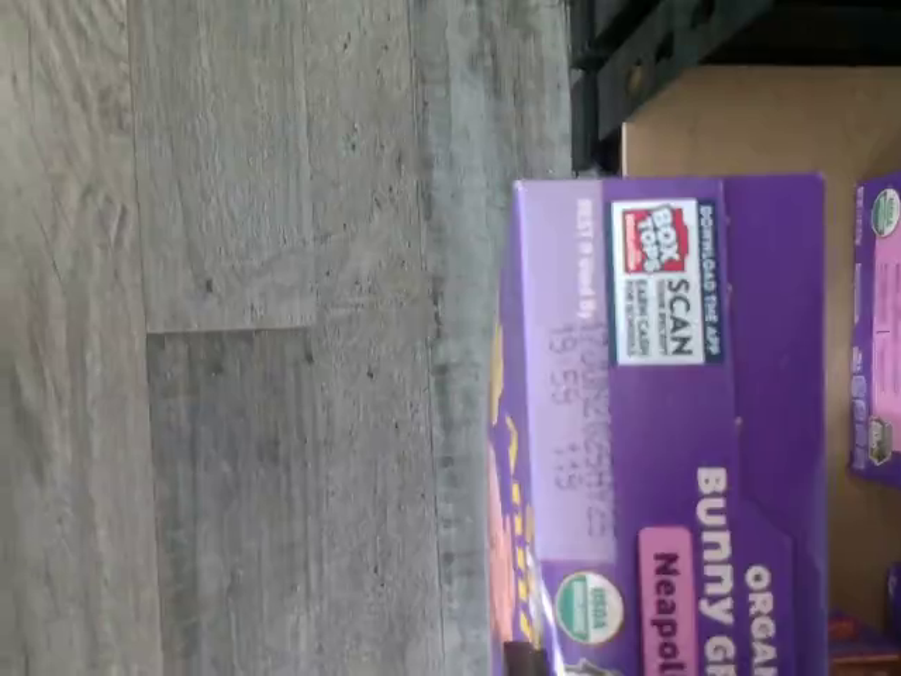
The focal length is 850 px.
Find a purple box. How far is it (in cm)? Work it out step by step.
Location: (877, 233)
Endpoints: (875, 179), (875, 479)
Span in pixels = 479 - 179 = 300 px
Physical span ≈ 13.4 cm
Depth = focal length × physical span / span in pixels = 850 × 13.4 / 300 = 38.0 cm
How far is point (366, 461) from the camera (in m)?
0.444
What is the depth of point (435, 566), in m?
0.450
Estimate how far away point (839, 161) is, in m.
0.400
